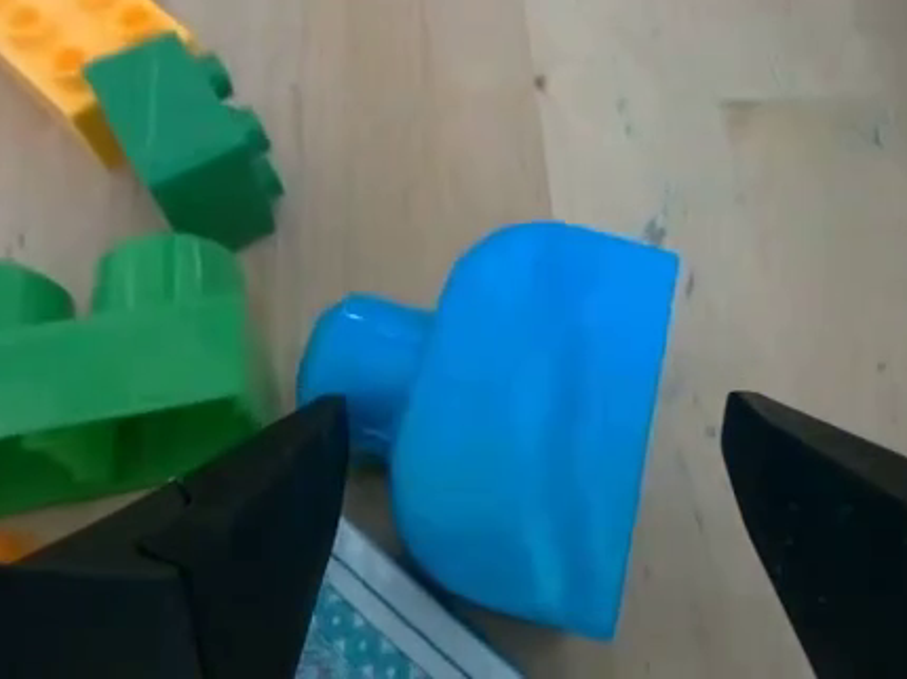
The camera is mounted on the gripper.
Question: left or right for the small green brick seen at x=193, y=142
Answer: Easy: left.

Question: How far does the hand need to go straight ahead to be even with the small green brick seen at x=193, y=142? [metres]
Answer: That'd be 0.028 m.

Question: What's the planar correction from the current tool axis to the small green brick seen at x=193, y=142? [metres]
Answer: It's 0.060 m left and 0.040 m up in the gripper's frame.

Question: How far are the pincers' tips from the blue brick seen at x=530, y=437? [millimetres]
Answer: The gap is 7 mm.

